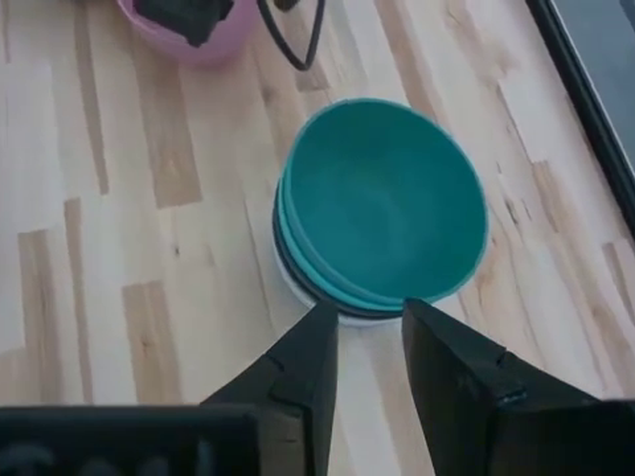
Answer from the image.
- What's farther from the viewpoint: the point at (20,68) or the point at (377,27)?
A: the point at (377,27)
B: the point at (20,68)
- A
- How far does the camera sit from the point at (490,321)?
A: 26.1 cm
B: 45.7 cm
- B
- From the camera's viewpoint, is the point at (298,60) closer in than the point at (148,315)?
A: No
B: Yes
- A
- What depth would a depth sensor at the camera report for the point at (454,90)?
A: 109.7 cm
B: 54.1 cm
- B
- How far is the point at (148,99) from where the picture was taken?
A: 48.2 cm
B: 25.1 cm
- A
